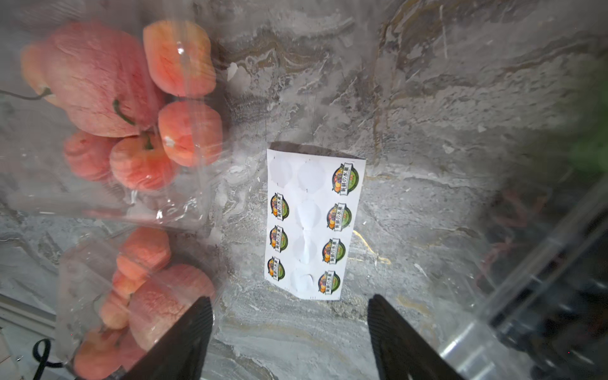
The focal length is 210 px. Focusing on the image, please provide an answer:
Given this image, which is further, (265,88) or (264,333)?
(264,333)

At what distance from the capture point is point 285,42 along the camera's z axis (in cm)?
14.5

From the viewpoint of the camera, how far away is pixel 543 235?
13.7 cm

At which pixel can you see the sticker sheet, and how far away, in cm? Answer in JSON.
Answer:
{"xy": [312, 224], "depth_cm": 17.5}

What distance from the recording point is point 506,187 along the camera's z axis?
13.4cm

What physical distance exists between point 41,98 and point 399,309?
12.90 inches

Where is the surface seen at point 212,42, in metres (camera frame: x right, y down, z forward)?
(-0.059, -0.101, 0.158)

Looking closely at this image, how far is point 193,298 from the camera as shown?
18.2cm

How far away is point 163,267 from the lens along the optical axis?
0.635ft

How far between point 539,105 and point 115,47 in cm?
25.0

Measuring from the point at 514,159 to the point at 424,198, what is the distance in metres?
0.052

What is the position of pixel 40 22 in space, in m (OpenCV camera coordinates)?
(-0.227, -0.139, 0.191)

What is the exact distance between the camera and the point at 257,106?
0.534ft

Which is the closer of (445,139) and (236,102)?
(445,139)

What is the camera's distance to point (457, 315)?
16.6 centimetres

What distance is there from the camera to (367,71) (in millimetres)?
137

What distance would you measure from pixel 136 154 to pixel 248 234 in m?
0.105

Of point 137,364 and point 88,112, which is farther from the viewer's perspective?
point 88,112
